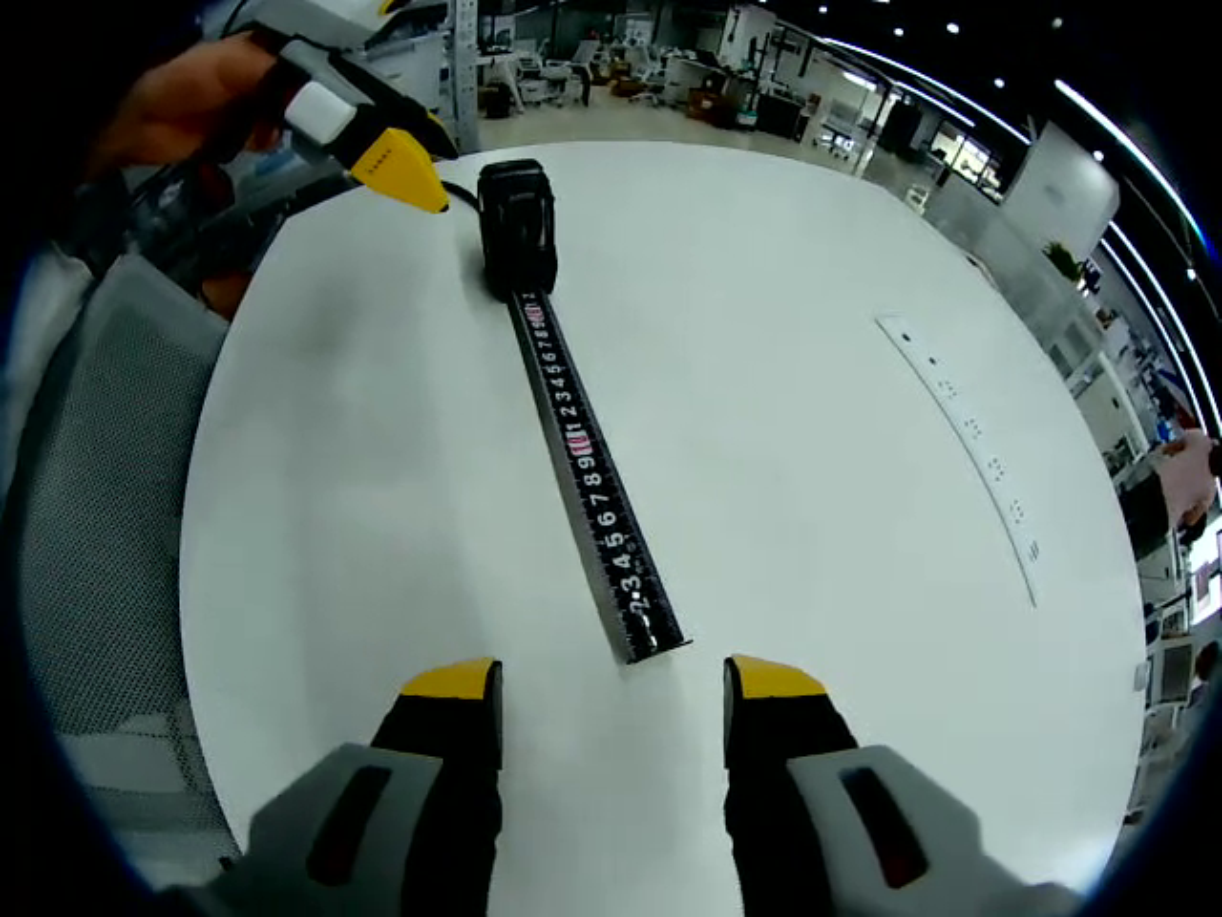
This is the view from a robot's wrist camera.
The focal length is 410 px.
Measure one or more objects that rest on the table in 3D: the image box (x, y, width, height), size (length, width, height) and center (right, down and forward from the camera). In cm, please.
black tape measure: [479, 160, 208, 503], [27.2, 4.1, 7.8], [-2.3, -5.1, 18.1] cm

